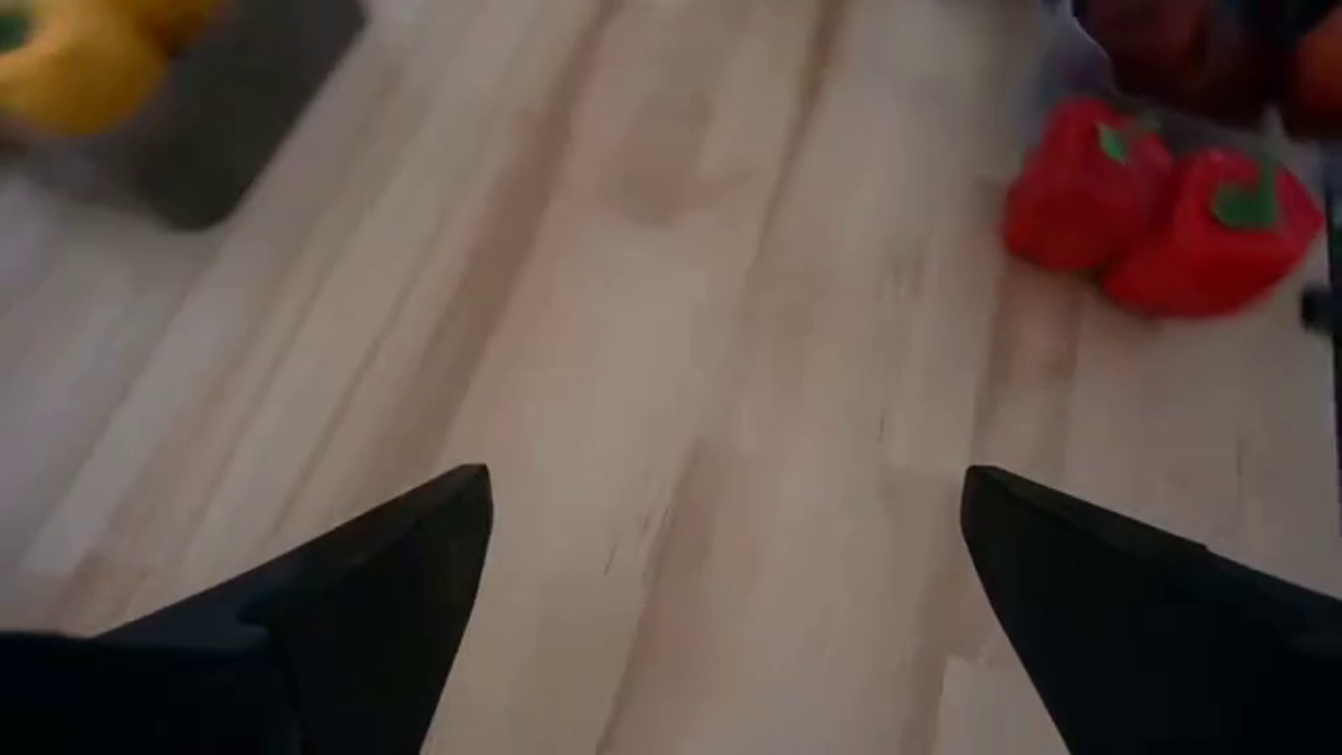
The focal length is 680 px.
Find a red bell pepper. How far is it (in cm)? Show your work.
Position in the image: (1083, 198)
Opposite edges: (1027, 162), (1149, 223)
Apparent span = √((1149 − 1027)² + (223 − 162)²) = 136 px
Actual span ≈ 6.5 cm
Distance = focal length × actual span / apparent span = 680 × 6.5 / 136 = 32.5 cm
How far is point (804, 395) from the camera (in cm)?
33.9
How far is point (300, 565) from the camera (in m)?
0.071
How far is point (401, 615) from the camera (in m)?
0.078
